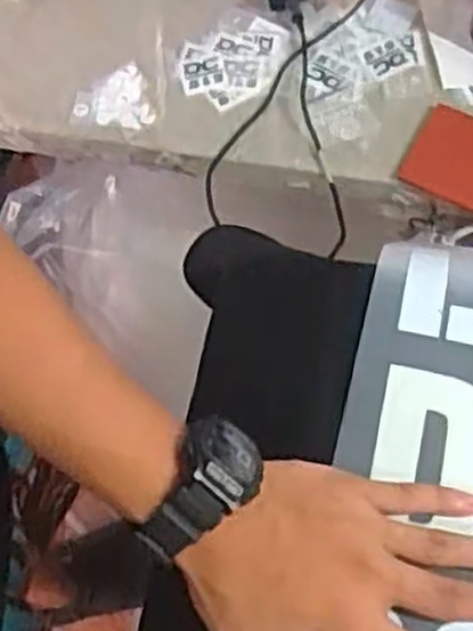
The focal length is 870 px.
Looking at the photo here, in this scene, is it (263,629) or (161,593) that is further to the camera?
(161,593)

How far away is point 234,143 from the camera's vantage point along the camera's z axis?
68.5cm

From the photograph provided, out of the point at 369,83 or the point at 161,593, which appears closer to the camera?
the point at 369,83

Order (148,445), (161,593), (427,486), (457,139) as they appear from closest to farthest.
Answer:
1. (148,445)
2. (427,486)
3. (457,139)
4. (161,593)

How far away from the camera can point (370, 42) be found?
71.3 centimetres

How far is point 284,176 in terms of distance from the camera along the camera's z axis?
2.268 feet

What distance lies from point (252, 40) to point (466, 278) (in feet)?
1.068

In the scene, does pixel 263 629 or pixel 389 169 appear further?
pixel 389 169

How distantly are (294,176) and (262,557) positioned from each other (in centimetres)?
35.4

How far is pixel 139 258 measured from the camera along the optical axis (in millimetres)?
891

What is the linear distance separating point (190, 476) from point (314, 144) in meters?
0.352

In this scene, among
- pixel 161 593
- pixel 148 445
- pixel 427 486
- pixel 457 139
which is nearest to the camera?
pixel 148 445

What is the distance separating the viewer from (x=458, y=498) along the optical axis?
452 millimetres

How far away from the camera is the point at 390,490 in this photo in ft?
1.476

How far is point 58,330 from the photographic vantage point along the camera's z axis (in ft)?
1.287

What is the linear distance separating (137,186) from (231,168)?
7.32 inches

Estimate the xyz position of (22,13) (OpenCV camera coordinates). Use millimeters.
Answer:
(-188, -264, 755)

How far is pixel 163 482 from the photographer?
41.0 centimetres

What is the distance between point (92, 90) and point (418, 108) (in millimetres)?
268

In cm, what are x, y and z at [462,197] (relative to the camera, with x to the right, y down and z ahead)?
(17.3, -8.9, 64.7)

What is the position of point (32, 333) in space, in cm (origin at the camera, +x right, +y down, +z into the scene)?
(-8.8, 0.7, 38.8)

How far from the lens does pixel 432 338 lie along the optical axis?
48.0 centimetres

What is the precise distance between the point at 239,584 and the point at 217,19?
0.495m
